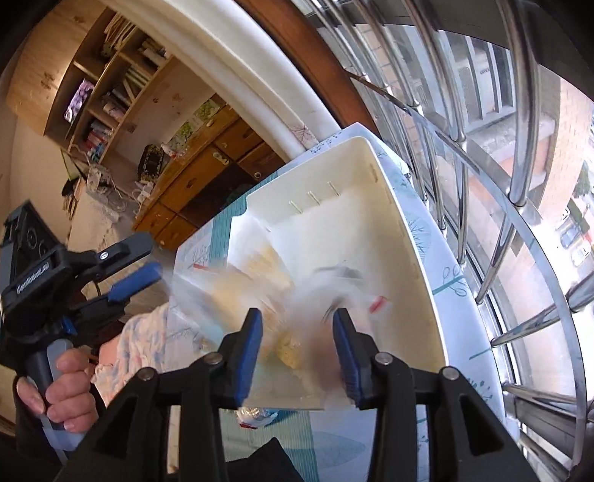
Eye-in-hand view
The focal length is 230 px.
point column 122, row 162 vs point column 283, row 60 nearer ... point column 283, row 60
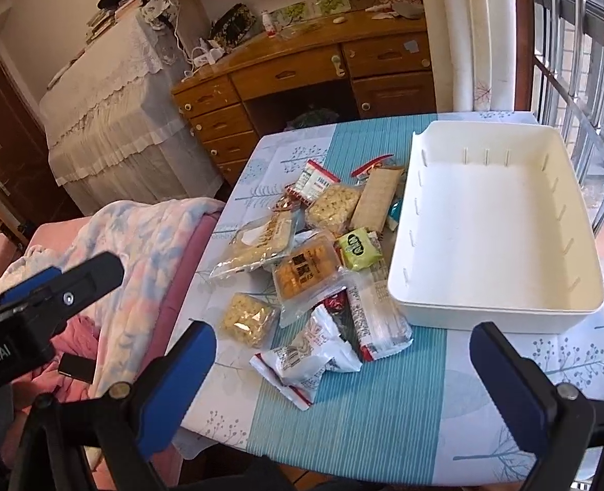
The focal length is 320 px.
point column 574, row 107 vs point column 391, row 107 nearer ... point column 574, row 107
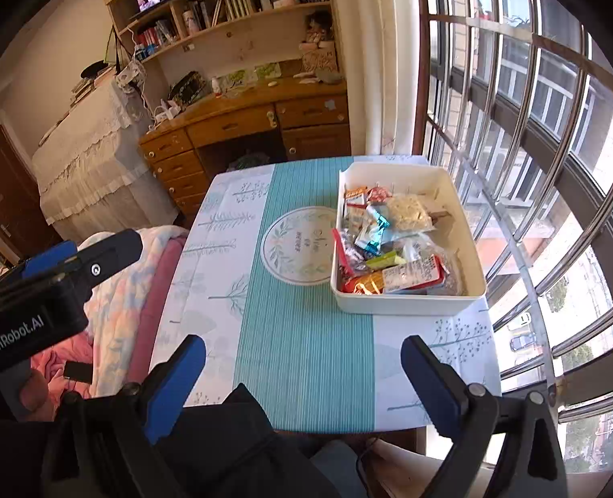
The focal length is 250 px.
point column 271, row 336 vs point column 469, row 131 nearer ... point column 271, row 336
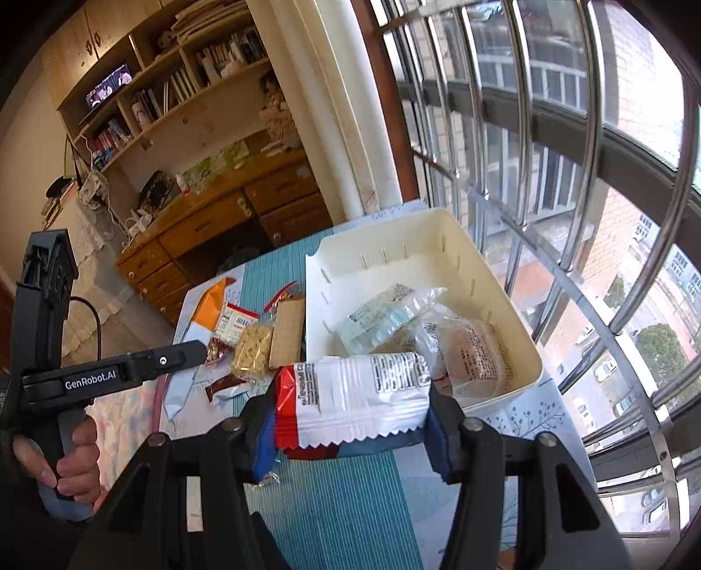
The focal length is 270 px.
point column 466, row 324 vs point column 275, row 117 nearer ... point column 466, row 324
